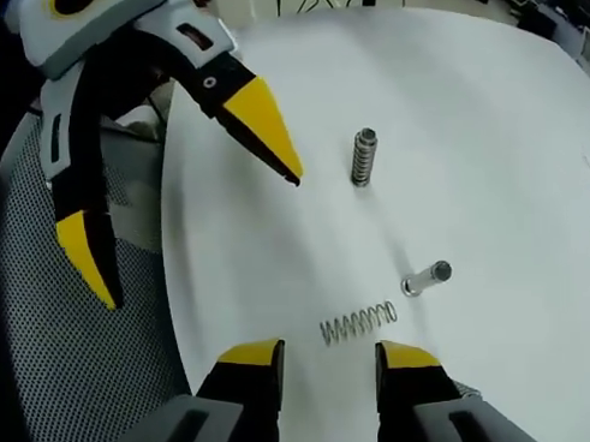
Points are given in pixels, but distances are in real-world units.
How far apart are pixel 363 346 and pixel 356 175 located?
0.130 meters

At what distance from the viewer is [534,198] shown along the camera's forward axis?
6.92 inches

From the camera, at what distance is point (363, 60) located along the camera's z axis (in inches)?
11.06

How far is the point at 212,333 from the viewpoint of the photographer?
17.6 cm

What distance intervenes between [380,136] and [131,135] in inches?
10.35

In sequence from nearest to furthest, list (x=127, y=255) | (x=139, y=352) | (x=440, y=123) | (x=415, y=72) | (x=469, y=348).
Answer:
(x=469, y=348)
(x=139, y=352)
(x=127, y=255)
(x=440, y=123)
(x=415, y=72)

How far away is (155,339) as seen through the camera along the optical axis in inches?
7.33

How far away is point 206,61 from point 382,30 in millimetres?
378

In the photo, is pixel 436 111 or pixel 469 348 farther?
pixel 436 111

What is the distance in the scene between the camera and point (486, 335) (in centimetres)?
14.1

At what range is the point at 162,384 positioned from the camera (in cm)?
16.5

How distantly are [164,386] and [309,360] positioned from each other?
13.4cm

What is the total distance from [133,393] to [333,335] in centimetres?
17.2

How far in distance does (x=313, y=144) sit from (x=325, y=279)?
124 millimetres

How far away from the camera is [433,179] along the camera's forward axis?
7.86 inches

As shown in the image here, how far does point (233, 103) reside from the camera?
99 millimetres

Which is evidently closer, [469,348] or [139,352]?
[469,348]

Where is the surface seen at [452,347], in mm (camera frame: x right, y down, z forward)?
(114, 94, 144)

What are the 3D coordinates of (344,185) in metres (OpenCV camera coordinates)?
(0.041, -0.030, 0.209)

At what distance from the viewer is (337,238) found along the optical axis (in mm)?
191

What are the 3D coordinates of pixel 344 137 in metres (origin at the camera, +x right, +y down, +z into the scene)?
(0.045, -0.080, 0.229)

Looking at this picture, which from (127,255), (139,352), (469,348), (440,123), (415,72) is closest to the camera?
(469,348)

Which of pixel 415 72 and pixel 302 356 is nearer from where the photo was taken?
pixel 302 356
